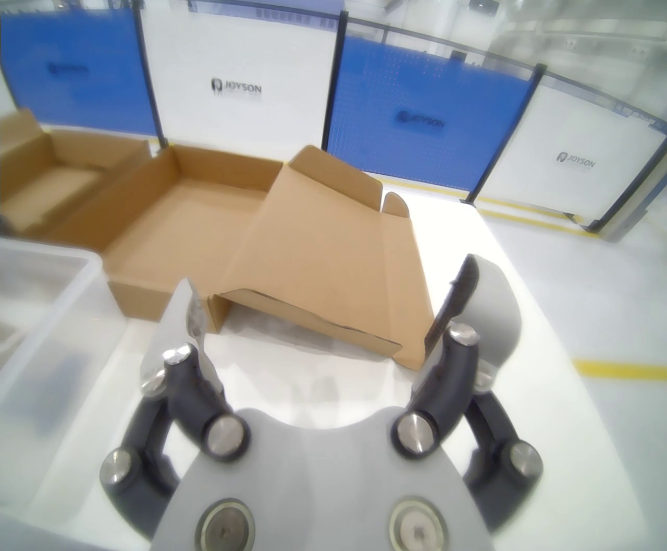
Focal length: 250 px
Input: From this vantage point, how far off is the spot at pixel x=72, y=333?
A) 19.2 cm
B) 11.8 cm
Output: A
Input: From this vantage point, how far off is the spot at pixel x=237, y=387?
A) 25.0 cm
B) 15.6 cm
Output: A
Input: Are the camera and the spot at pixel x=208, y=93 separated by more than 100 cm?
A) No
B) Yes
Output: B
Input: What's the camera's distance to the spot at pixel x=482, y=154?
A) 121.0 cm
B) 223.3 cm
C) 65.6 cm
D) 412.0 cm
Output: B
